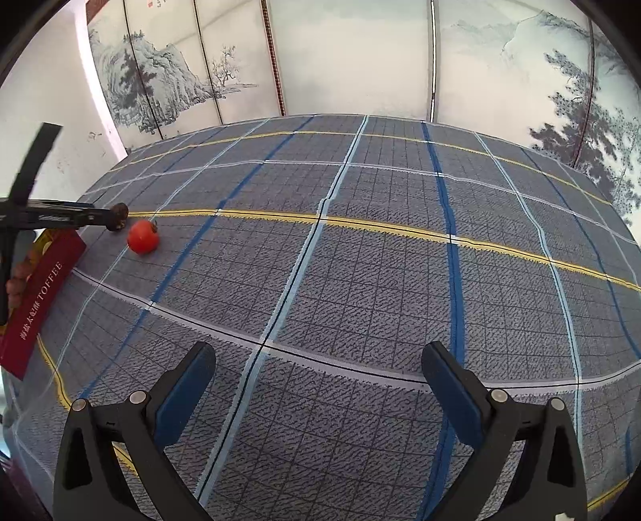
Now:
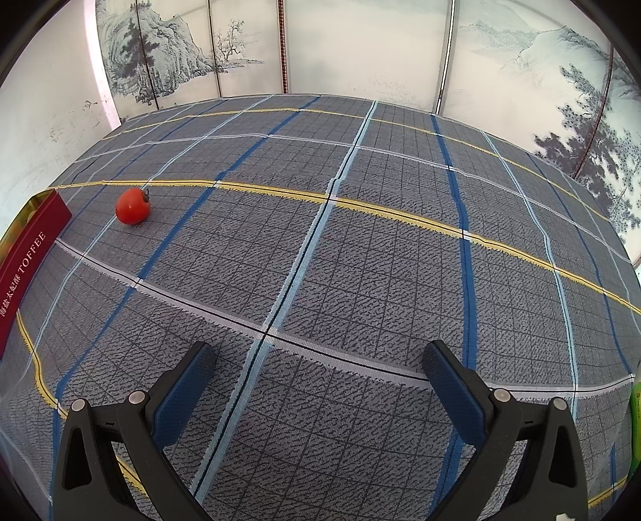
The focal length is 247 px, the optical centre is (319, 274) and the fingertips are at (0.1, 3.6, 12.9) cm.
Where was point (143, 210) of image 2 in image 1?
[152, 240]
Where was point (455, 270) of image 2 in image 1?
[442, 274]
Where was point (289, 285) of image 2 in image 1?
[284, 301]
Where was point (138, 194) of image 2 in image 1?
[147, 225]
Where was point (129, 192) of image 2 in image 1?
[138, 224]
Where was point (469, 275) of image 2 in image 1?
[457, 278]
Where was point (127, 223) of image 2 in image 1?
[138, 252]
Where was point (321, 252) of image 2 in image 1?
[312, 269]
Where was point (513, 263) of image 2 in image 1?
[504, 261]
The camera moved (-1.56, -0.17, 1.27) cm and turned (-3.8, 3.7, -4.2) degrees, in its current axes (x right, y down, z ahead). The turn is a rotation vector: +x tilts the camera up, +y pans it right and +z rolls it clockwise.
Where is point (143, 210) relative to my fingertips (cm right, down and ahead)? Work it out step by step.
Same point in image 1: (152, 240)
Lens distortion: too large to triangulate
Depth ≈ 16.6 cm
Right of the camera ≈ -14.9 cm
Down from the camera ≈ -5.4 cm
From the fingertips = (right, down, depth) - fingertips = (-14.9, -5.4, 16.6) - (0.1, 3.6, 12.9) = (-15.0, -9.0, 3.7) cm
Between the fingers? no
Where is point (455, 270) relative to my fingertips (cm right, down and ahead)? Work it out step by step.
Same point in image 1: (442, 274)
Lens distortion: too large to triangulate
Depth ≈ 14.2 cm
Right of the camera ≈ 8.8 cm
Down from the camera ≈ -0.3 cm
From the fingertips = (right, down, depth) - fingertips = (8.8, -0.3, 14.2) - (0.1, 3.6, 12.9) = (8.7, -3.9, 1.3) cm
Between the fingers? no
